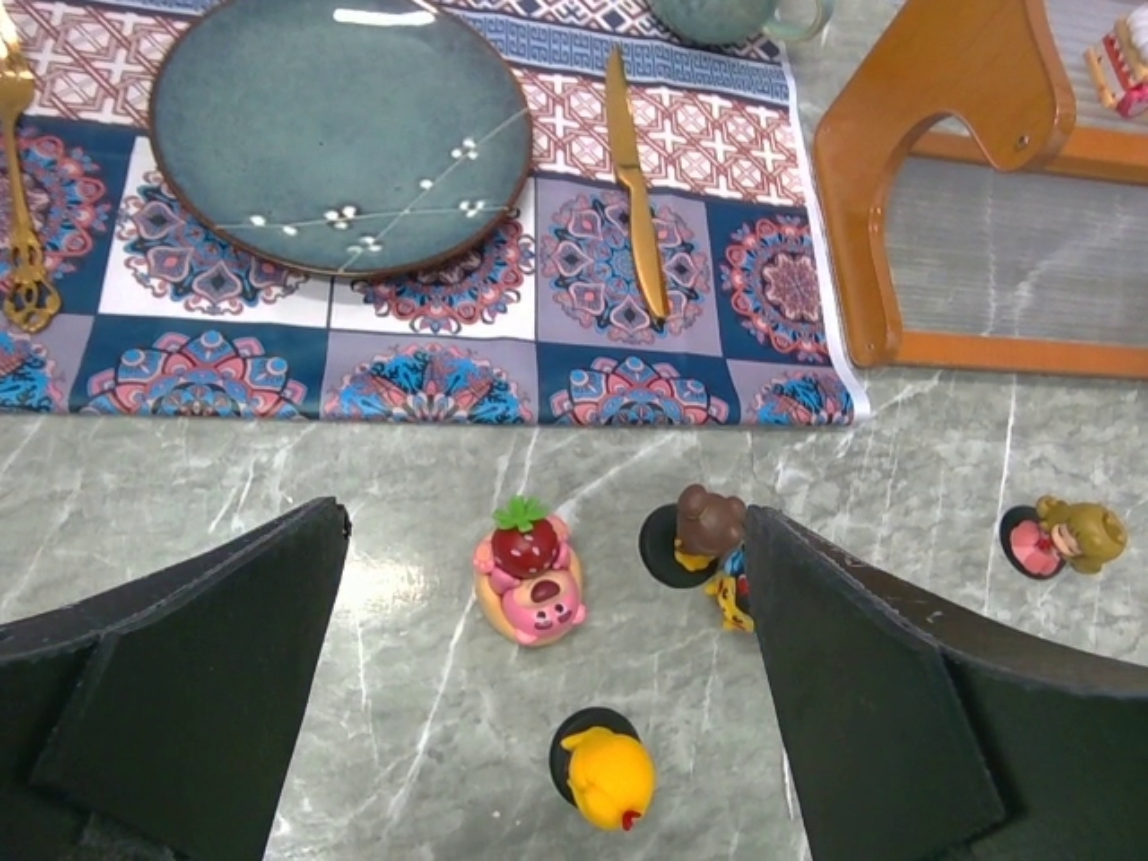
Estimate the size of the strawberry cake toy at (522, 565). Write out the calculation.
Actual size ≈ 6.8 cm
Edges: (503, 510), (550, 642)
Apparent size = √((550 − 503)² + (642 − 510)²) = 140 px
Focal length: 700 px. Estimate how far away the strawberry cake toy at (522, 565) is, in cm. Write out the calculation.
Distance from the camera = focal length × actual size ÷ apparent size = 700 × 6.8 ÷ 140 = 34.0 cm
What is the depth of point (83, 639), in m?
0.073
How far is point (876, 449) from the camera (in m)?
0.434
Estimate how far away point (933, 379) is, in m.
0.461
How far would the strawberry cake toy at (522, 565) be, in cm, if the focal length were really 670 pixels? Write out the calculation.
Distance from the camera = focal length × actual size ÷ apparent size = 670 × 6.8 ÷ 140 = 32.5 cm
